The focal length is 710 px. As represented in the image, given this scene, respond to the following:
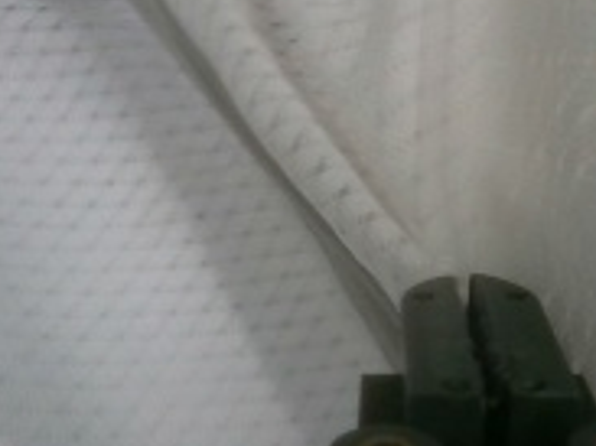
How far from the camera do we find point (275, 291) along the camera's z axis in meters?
0.147

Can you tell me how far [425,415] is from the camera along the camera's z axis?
7.6cm

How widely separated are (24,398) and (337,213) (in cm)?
6.9

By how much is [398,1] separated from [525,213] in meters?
0.055

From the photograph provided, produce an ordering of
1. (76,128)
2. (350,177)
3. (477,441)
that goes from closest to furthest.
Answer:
1. (477,441)
2. (350,177)
3. (76,128)

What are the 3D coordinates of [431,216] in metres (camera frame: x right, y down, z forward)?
(0.028, -0.001, 0.145)

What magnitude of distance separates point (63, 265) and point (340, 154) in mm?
61

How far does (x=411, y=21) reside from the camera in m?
0.158

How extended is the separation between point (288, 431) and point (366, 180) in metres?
0.053

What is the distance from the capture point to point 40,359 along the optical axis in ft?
0.471

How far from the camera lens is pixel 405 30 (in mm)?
158

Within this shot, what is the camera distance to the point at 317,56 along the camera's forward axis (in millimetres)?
158

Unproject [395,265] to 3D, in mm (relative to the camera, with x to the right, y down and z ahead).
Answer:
(18, 8, 130)

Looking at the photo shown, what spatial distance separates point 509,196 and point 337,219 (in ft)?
0.128

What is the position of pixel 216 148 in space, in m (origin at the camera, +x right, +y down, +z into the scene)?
(-0.017, -0.016, 0.159)

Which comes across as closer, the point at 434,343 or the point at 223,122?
the point at 434,343

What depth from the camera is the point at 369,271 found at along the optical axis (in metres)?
0.135

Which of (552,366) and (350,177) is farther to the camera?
(350,177)

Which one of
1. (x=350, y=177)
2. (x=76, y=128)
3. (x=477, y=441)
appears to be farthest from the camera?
(x=76, y=128)

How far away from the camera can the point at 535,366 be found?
7.9cm

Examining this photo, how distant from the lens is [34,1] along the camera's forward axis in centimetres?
17.3

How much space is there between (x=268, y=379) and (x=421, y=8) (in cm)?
8.7

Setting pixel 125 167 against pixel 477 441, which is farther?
pixel 125 167
